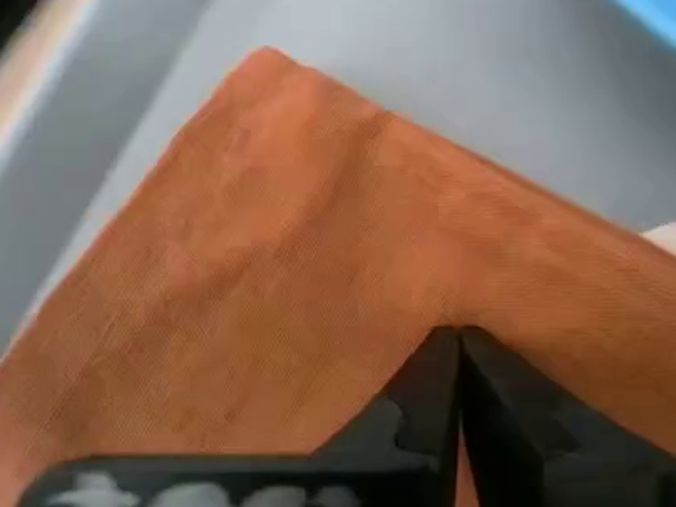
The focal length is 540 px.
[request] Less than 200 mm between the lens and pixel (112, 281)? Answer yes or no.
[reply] yes
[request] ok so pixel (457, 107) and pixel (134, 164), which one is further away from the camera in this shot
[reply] pixel (134, 164)
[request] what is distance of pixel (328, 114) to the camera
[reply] 123 mm
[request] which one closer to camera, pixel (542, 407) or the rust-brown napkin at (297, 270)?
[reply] pixel (542, 407)
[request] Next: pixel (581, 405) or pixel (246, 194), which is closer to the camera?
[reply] pixel (581, 405)
